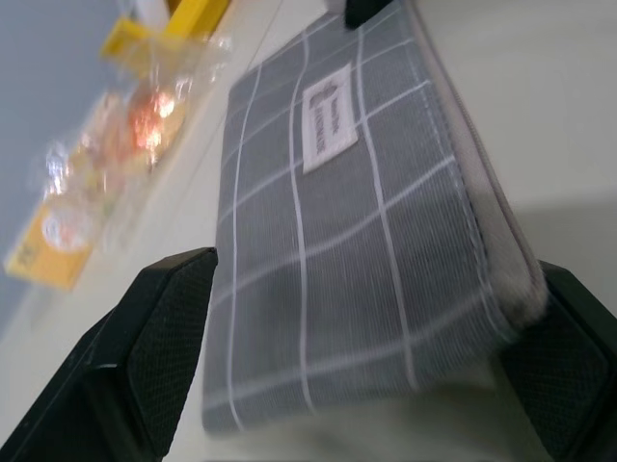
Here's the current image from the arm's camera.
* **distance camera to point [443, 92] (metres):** 0.110
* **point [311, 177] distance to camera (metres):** 0.135
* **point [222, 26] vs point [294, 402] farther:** point [222, 26]
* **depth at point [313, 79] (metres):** 0.172
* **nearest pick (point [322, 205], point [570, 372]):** point [570, 372]
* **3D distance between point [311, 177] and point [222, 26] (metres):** 0.360
